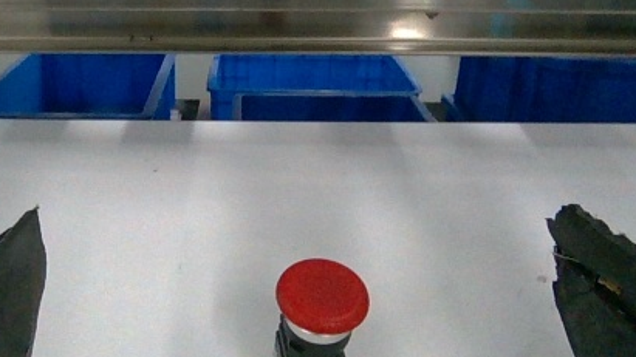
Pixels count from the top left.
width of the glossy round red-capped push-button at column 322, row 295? Something like 4 cm.
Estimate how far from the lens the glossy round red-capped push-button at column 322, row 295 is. 25 cm or so.
